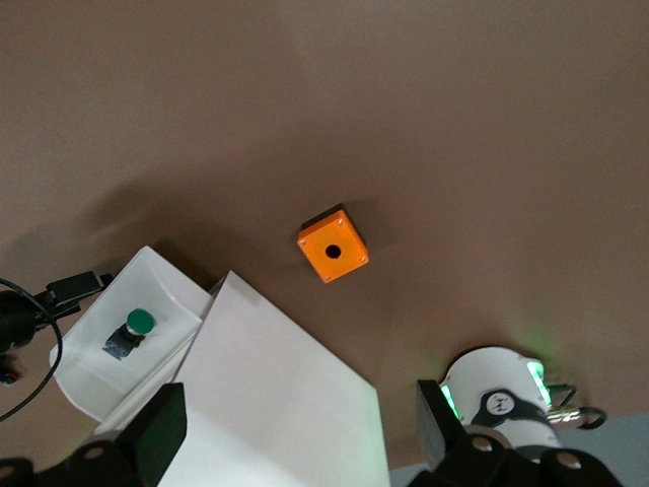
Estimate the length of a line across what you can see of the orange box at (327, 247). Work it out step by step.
Actual size ≈ 7.8 cm
Edge pixels: (308, 259), (356, 231)
Apparent size = √((356 − 308)² + (259 − 231)²) = 56 px
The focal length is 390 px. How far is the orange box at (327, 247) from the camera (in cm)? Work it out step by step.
Distance from the camera = focal length × actual size / apparent size = 390 × 7.8 / 56 = 54.3 cm
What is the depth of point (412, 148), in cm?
54.0
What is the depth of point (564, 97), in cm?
50.1
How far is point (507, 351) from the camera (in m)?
0.672
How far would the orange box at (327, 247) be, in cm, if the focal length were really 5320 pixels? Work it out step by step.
Distance from the camera = focal length × actual size / apparent size = 5320 × 7.8 / 56 = 741.0 cm
